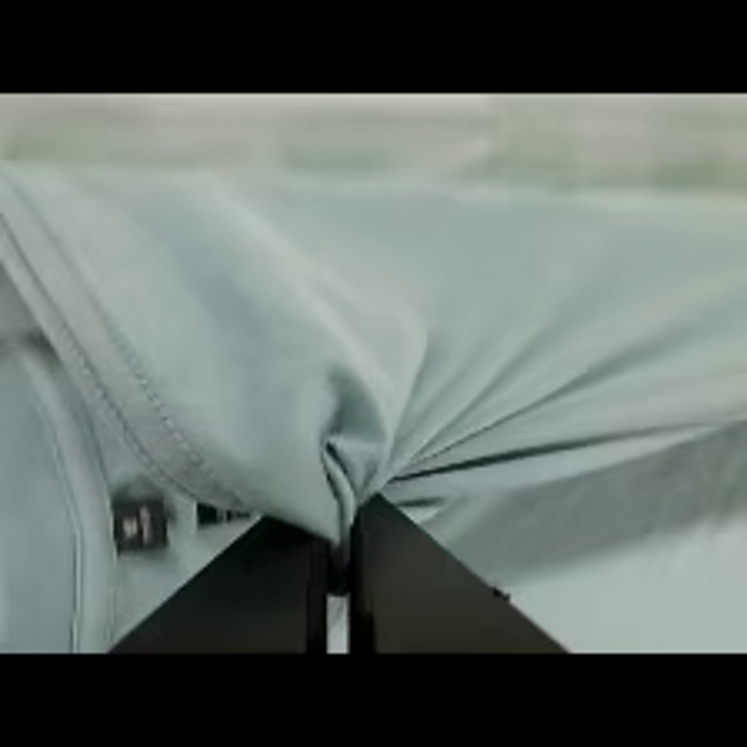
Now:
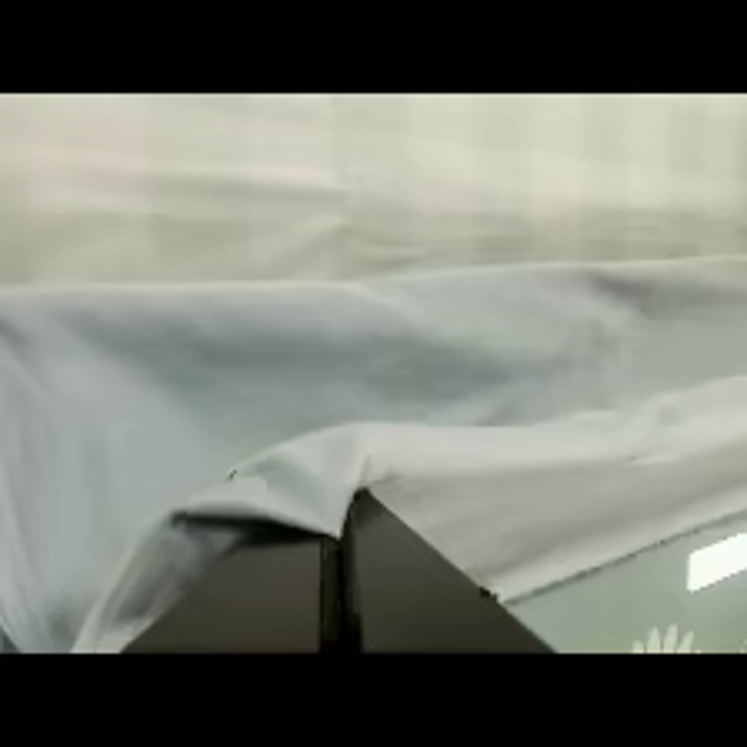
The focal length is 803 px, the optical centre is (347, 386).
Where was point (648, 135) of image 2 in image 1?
out of view
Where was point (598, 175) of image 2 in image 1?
out of view
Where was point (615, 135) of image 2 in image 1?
out of view
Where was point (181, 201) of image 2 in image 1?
[320, 135]
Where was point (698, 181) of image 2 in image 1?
out of view
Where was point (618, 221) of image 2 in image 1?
out of view
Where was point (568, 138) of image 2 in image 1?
out of view
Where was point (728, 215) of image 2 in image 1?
out of view
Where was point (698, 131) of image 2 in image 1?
out of view
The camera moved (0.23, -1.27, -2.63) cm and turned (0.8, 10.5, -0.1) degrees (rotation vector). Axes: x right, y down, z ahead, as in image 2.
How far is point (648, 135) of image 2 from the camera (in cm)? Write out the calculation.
In image 1: out of view, so can't triangulate
Estimated depth ≈ 43.8 cm
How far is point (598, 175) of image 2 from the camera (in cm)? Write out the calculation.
In image 1: out of view, so can't triangulate
Estimated depth ≈ 41.3 cm
